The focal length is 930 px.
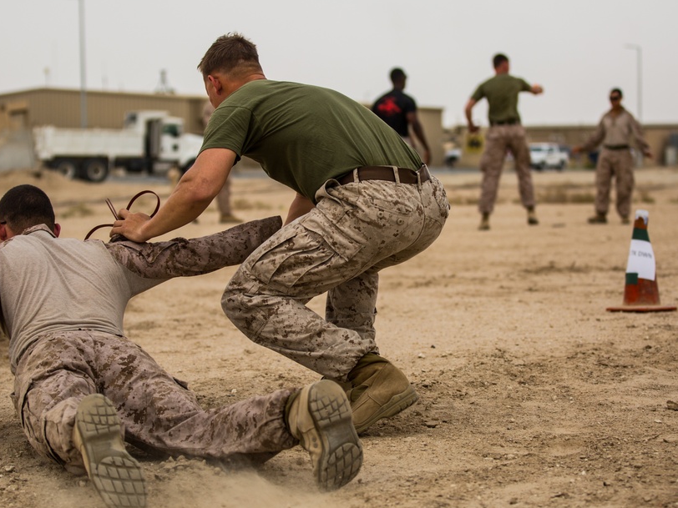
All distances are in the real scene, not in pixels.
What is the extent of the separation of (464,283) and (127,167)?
2764 centimetres

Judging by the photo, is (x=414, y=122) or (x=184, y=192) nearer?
(x=184, y=192)

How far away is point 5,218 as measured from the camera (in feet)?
11.8

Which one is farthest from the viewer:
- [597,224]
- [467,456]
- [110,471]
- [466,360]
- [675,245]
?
[597,224]

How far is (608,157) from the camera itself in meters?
12.6

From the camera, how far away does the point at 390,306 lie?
6653 mm

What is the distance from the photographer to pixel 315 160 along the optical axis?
11.5 ft

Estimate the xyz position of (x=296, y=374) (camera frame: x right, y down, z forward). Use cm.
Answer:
(-21, 60, 461)

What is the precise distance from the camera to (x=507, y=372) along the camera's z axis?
449 cm

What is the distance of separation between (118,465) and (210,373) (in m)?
2.05

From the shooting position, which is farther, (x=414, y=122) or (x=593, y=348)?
(x=414, y=122)

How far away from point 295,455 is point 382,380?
0.42 m

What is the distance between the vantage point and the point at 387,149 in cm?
353

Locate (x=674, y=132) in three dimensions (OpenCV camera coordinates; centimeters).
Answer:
(2248, -818, 6270)

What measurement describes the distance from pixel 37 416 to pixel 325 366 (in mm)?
1024

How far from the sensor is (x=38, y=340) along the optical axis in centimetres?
323

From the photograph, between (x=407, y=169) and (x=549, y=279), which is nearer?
(x=407, y=169)

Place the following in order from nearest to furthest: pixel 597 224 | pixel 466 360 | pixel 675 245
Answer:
pixel 466 360, pixel 675 245, pixel 597 224

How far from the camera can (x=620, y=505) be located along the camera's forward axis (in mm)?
2644

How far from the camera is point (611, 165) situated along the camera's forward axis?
41.3 ft

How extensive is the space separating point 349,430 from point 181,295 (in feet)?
15.6

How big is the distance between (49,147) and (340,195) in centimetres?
2994

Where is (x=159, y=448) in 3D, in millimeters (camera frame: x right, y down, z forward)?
(-613, 666, 3166)
